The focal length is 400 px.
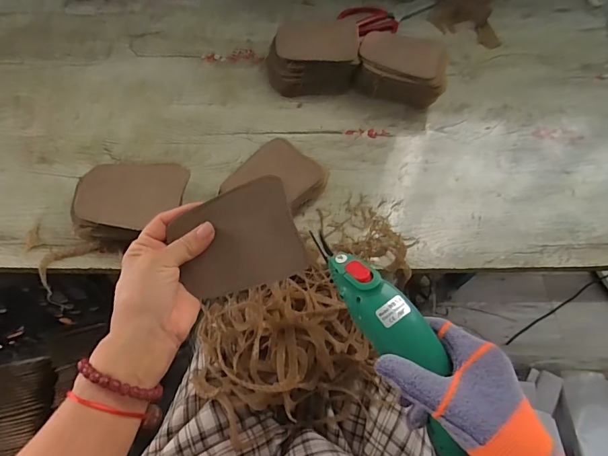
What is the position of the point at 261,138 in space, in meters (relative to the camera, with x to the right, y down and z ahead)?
(-0.061, -0.129, 0.579)

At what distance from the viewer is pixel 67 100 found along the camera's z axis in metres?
0.589

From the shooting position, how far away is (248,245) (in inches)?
13.67

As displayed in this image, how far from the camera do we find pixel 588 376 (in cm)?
78.0

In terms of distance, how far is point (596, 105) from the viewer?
646 mm

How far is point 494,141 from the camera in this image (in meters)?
0.603

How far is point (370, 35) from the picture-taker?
624mm

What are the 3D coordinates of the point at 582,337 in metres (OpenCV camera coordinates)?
(0.709, 0.278, 1.014)

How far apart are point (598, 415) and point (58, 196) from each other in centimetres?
96.8

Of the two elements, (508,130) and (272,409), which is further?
(508,130)

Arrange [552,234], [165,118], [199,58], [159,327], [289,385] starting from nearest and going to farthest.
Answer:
1. [159,327]
2. [289,385]
3. [552,234]
4. [165,118]
5. [199,58]

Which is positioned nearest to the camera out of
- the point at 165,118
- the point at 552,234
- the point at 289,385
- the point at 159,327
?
the point at 159,327

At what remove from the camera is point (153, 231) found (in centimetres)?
35.3

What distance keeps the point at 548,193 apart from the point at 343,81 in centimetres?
33.9

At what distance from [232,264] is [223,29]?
520 millimetres

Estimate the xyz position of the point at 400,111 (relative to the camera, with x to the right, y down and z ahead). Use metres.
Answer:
(0.150, -0.180, 0.617)

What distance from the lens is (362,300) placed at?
310mm

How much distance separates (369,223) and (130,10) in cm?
58.2

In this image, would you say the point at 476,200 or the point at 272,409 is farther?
the point at 476,200

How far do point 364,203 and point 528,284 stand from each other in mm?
760

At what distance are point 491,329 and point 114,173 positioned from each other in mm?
958

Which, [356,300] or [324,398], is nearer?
[356,300]

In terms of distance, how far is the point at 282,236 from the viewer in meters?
0.343
